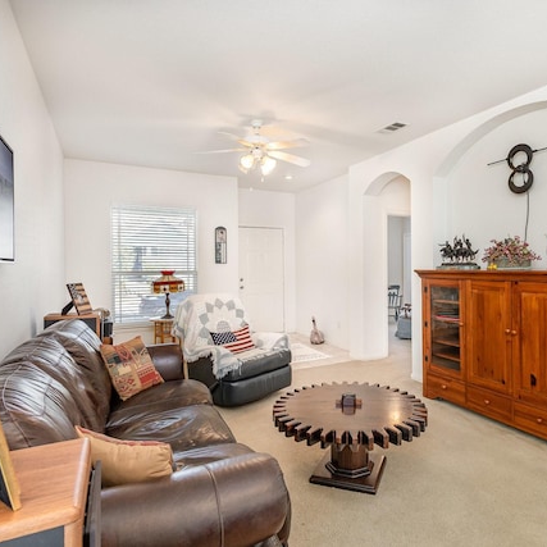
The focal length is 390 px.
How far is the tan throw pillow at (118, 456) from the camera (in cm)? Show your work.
Edge pixels: (77, 434), (172, 452)
Physical size: about 29.8 cm
Size in pixels = sqrt((172 - 77)^2 + (452 - 434)^2) = 97 px
Distance = focal length * physical size / size in pixels = 390 * 29.8 / 97 = 119.8 cm
